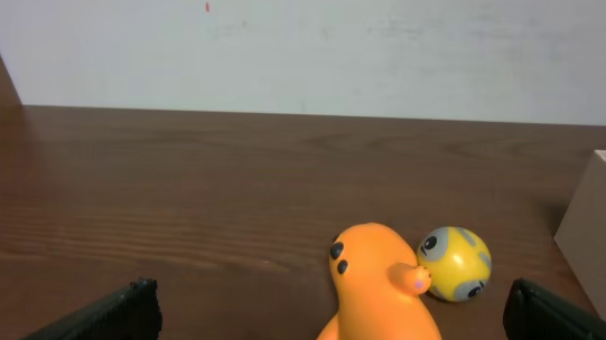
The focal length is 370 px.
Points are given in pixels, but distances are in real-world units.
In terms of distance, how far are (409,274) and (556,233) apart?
0.799 ft

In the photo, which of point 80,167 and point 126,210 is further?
point 80,167

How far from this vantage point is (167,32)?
0.564m

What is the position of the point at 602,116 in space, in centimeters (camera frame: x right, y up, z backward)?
(50.1, 8.9, -57.2)

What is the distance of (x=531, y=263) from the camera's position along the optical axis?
322 millimetres

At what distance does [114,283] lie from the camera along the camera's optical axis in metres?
0.311

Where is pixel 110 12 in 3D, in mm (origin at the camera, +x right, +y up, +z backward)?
(-285, 233, -556)

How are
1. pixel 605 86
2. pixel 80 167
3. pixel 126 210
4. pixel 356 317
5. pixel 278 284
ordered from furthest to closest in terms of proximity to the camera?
pixel 605 86
pixel 80 167
pixel 126 210
pixel 278 284
pixel 356 317

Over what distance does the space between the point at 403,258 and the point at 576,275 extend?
180mm

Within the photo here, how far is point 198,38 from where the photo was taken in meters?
0.565

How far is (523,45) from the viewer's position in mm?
524

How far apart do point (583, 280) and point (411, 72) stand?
372 mm

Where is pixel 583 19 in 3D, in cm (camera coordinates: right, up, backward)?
(40.5, 21.8, -49.6)

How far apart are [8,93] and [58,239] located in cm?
41.7

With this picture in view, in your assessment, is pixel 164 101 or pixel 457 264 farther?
pixel 164 101

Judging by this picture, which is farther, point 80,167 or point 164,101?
point 164,101

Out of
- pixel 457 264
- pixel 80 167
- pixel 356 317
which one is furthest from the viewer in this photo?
pixel 80 167

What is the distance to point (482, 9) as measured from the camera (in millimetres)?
504

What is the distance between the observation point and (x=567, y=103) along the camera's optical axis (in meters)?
0.565

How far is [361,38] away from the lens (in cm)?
54.2

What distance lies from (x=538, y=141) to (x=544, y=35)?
15.8 cm

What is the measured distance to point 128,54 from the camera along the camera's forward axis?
58.8 centimetres

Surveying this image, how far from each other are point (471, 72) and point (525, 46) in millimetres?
85
